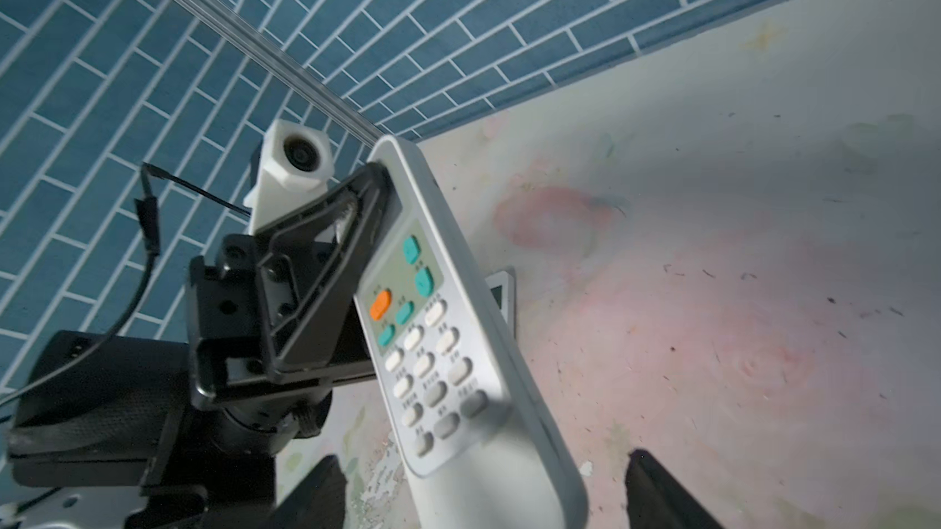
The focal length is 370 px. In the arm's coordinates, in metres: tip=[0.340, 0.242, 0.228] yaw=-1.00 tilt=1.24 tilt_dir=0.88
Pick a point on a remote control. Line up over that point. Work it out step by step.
Remote control: pixel (494, 478)
Going straight down, the gripper lands at: (488, 475)
Offset right in the image: about 0.001 m
Offset up in the image: about -0.001 m
Image right, in the arm's axes = (cos(yaw), sin(yaw)) = (cos(-1.00), sin(-1.00)) = (0.540, -0.841)
Image up, in the arm's axes = (-sin(yaw), cos(yaw)) = (0.841, 0.540)
Move = offset right * image right + offset up * image up = 0.001 * (0.540, -0.841) + (-0.001) * (0.841, 0.540) = (0.000, -0.001) m
Goal = tip + move = (0.340, 0.242) + (0.000, -0.001) = (0.340, 0.241) m
Length of the move = sqrt(0.000^2 + (-0.001)^2) = 0.001 m
Lined up to begin with (within 0.02 m)? 0.001 < 0.02, so yes
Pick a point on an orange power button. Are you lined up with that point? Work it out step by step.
Orange power button: pixel (383, 301)
Going straight down, the gripper lands at: (488, 475)
Offset right in the image: about -0.031 m
Offset up in the image: about 0.052 m
Image right, in the arm's axes = (cos(yaw), sin(yaw)) = (cos(-1.00), sin(-1.00)) = (0.540, -0.841)
Image up, in the arm's axes = (-sin(yaw), cos(yaw)) = (0.841, 0.540)
Move = offset right * image right + offset up * image up = -0.031 * (0.540, -0.841) + 0.052 * (0.841, 0.540) = (0.027, 0.054) m
Goal = tip + move = (0.340, 0.242) + (0.027, 0.054) = (0.367, 0.296) m
Length of the move = sqrt(0.027^2 + 0.054^2) = 0.060 m
Lined up (within 0.02 m)? 0.060 >= 0.02, so no
